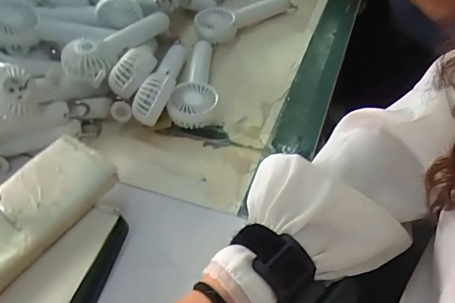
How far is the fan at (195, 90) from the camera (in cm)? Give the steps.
Endpoints: (211, 45), (174, 123)
True span ≈ 10.3 cm
Span in the image = sqrt((211 - 174)^2 + (123 - 45)^2) = 86 px
Focal length ≈ 380 px
Distance from the camera = focal length * true span / span in the image = 380 * 10.3 / 86 = 45.5 cm
